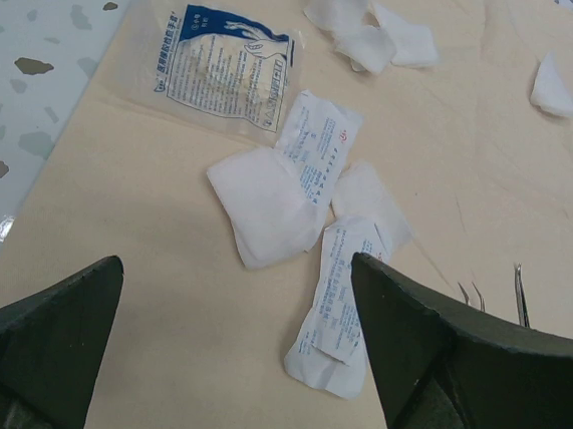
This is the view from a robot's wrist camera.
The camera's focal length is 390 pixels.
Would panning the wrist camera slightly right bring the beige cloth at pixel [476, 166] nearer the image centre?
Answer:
yes
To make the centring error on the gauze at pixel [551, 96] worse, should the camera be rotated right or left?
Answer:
left
